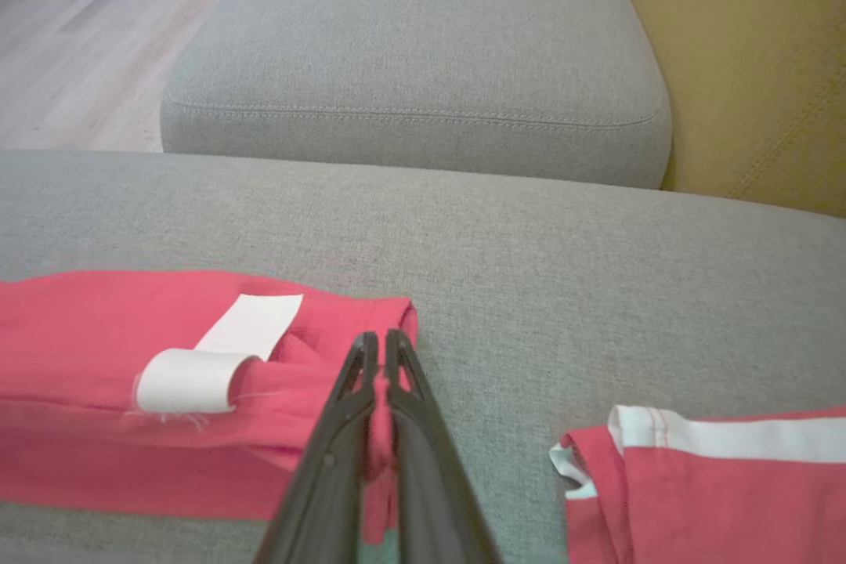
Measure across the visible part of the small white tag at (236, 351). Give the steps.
Real size ≈ 5.4 cm
Endpoints: (153, 411), (299, 307)
Size in the image = √((299 − 153)² + (411 − 307)²) = 179 px
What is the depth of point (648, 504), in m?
0.123
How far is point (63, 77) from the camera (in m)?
1.094
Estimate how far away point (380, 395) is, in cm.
8.2
